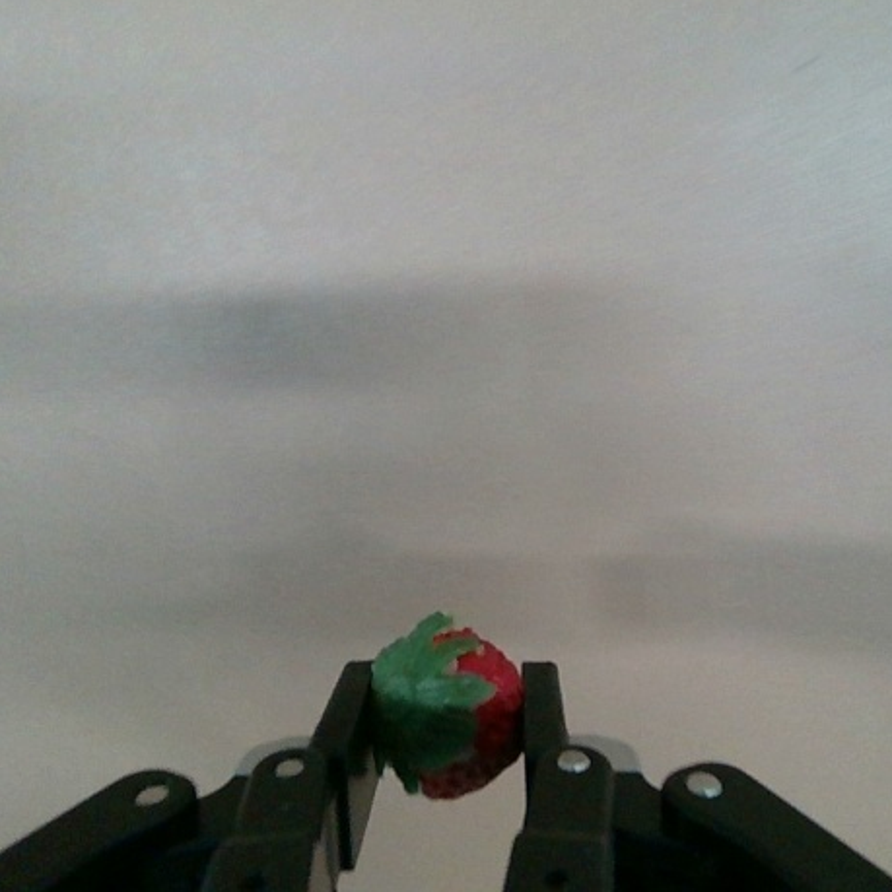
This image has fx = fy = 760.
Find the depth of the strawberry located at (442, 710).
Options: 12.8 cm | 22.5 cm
12.8 cm
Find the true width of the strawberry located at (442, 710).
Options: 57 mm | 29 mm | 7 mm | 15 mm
29 mm
